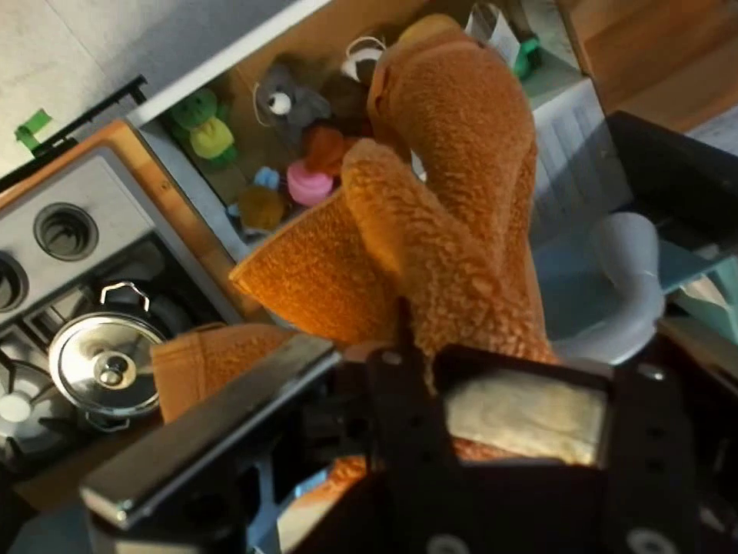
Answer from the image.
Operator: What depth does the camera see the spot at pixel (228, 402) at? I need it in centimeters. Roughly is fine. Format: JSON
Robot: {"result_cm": 11}
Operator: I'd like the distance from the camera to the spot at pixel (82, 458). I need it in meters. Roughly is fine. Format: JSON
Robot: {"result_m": 0.50}
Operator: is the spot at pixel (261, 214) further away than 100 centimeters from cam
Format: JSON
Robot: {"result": false}
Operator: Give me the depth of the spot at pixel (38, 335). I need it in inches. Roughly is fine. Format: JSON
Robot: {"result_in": 18}
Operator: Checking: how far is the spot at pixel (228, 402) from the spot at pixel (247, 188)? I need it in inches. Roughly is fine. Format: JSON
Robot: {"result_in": 17}
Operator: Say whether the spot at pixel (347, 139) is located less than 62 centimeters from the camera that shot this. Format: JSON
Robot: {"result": true}
